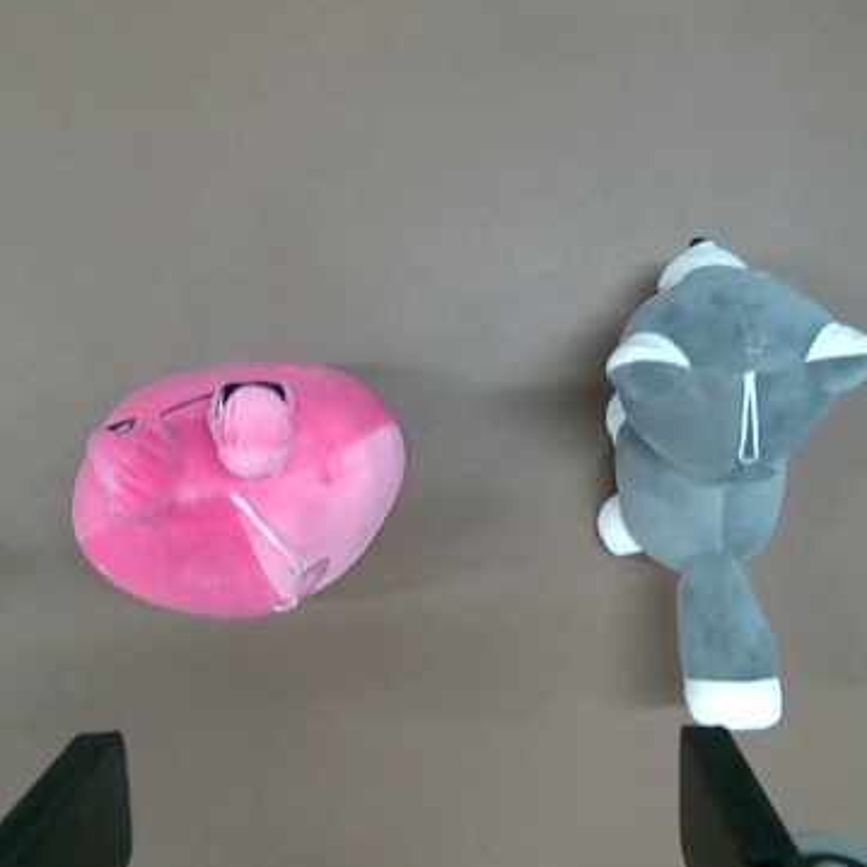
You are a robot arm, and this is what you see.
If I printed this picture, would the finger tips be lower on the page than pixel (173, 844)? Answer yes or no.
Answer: no
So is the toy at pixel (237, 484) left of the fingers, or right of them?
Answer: left
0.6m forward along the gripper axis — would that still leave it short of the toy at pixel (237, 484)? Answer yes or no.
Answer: no
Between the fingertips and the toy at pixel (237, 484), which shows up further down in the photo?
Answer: the fingertips
